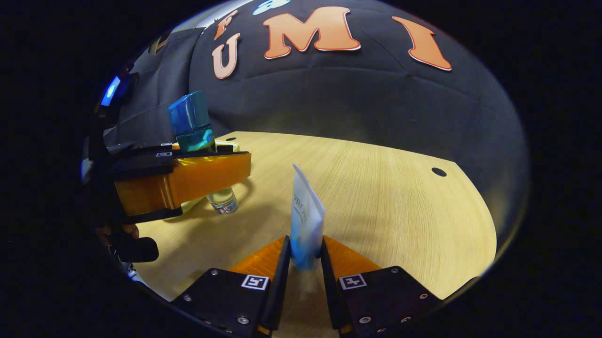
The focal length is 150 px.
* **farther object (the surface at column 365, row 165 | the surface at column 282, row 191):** The surface at column 365, row 165.
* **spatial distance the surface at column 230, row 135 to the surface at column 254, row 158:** 407 mm.
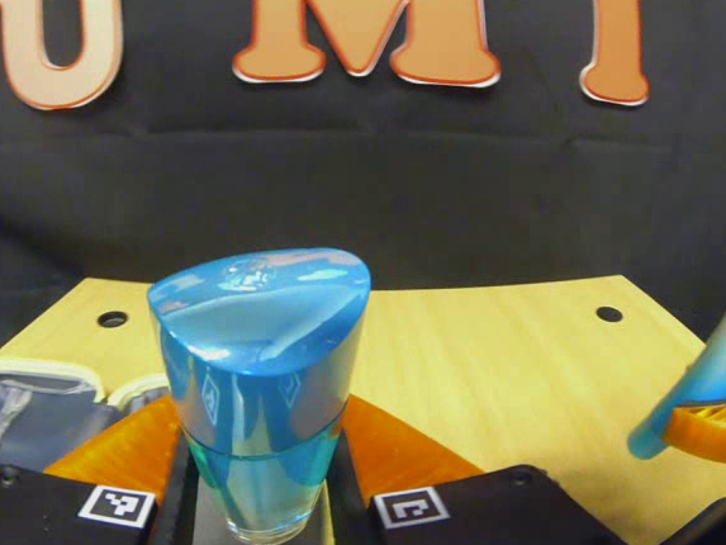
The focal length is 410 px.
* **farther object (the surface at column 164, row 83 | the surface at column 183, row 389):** The surface at column 164, row 83.
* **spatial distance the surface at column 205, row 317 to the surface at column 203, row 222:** 596 mm.
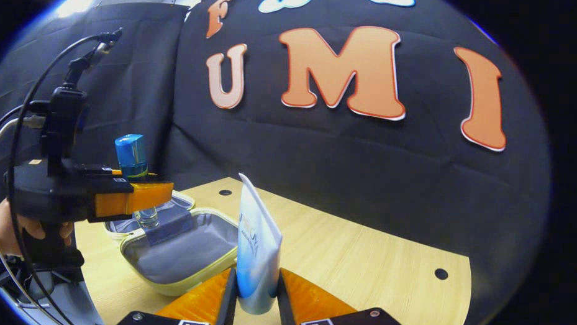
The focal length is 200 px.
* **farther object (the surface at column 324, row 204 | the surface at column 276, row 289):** The surface at column 324, row 204.
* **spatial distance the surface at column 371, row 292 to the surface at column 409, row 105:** 503 mm.
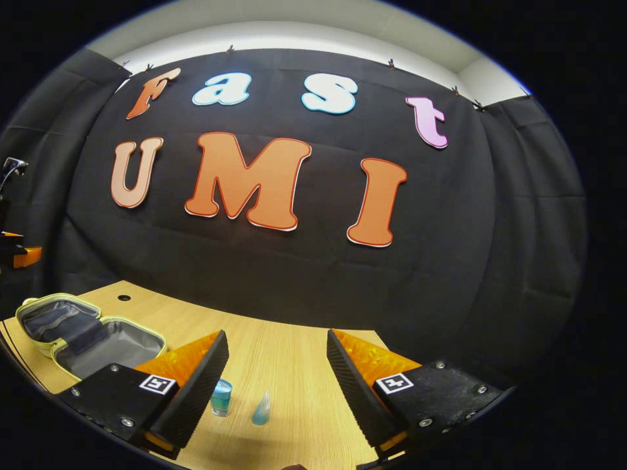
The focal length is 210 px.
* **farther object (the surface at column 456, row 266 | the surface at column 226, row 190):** The surface at column 456, row 266.
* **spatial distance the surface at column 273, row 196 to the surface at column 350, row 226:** 249 mm.
